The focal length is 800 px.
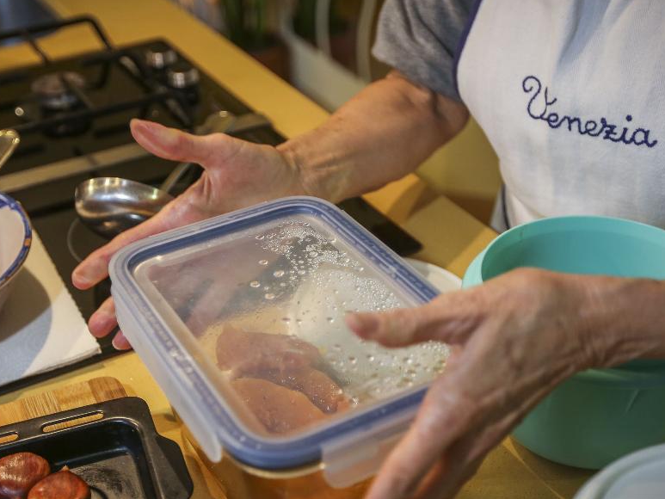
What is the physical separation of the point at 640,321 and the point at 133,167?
787 mm

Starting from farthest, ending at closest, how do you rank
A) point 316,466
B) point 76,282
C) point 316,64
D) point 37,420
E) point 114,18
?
point 316,64 > point 114,18 > point 76,282 > point 37,420 > point 316,466

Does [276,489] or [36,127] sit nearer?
[276,489]

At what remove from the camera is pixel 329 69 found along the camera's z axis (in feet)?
7.70

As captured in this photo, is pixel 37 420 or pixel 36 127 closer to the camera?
pixel 37 420

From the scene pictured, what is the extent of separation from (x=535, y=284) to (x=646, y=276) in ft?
0.80

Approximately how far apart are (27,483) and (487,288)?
0.37 meters

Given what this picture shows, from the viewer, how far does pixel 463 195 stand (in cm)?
129

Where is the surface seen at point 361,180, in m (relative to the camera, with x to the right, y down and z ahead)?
(0.03, -0.08, 0.94)

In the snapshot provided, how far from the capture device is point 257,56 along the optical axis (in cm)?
244

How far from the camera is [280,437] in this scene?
1.46ft

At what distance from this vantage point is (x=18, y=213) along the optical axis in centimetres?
86

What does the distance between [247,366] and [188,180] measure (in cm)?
58

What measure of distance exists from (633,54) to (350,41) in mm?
1893

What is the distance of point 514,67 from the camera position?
0.88 m

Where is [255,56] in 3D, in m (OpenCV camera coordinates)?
(-0.23, -0.57, 2.41)

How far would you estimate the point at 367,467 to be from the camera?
473 millimetres

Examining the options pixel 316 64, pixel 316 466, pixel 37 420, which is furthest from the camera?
pixel 316 64

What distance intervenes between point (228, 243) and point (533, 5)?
0.45 m

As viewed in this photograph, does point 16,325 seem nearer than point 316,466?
No

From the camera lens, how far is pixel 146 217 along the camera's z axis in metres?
0.93

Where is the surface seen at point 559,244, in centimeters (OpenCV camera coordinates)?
(20, 0, 70)

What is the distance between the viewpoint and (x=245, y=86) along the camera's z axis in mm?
1375
